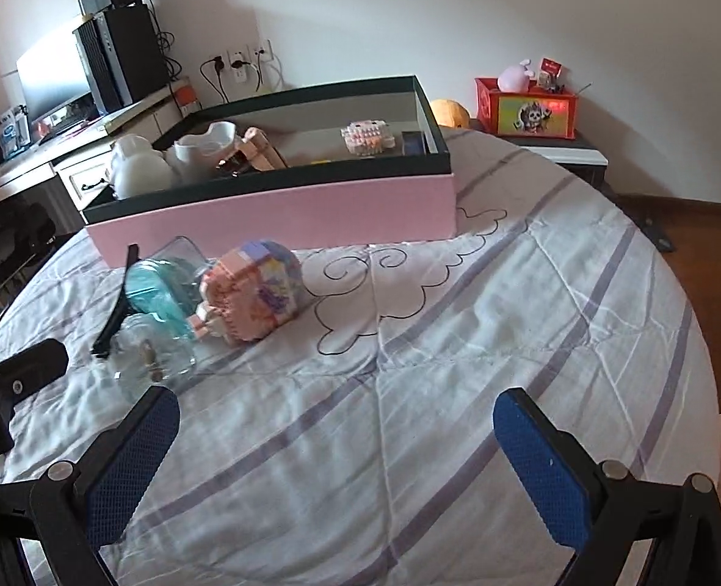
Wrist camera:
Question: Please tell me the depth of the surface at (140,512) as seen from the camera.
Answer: 120 millimeters

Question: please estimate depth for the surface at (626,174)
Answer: 1281 millimeters

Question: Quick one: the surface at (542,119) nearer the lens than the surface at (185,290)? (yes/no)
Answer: no

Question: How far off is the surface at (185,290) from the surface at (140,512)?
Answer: 110 millimeters

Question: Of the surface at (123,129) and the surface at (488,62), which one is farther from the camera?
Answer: the surface at (488,62)

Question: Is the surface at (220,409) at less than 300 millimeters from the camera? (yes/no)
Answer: yes

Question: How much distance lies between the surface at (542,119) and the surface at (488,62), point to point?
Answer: 289 millimeters

